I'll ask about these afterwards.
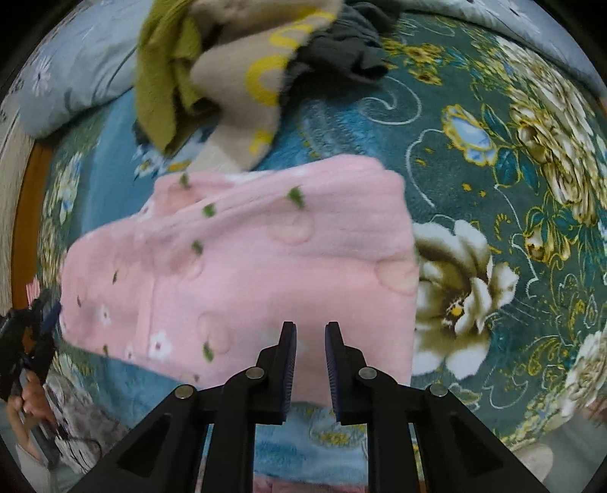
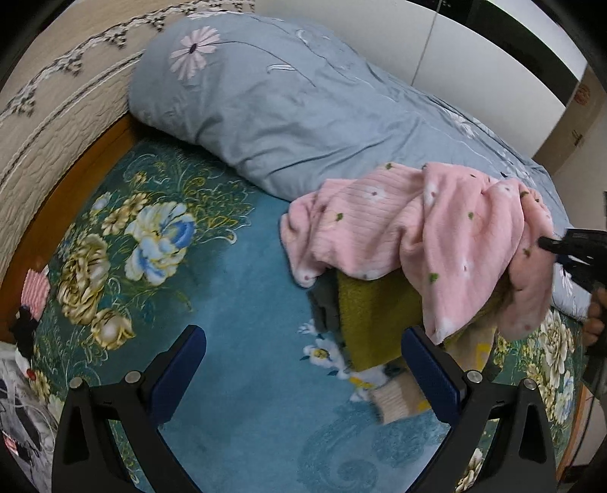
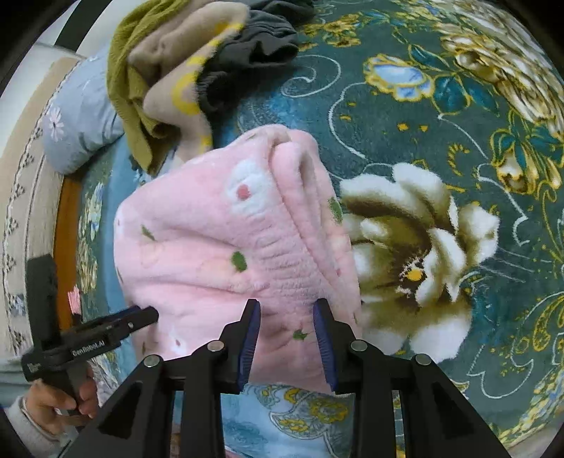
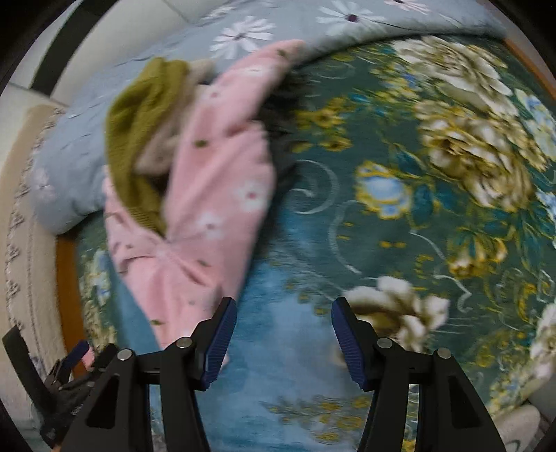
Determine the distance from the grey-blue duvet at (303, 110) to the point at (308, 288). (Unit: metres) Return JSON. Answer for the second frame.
{"value_m": 0.387}
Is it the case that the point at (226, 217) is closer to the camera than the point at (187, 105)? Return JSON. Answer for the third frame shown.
{"value": true}
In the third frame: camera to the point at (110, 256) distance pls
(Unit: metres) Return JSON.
{"value_m": 0.436}
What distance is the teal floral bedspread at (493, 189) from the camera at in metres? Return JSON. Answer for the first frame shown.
{"value_m": 0.187}
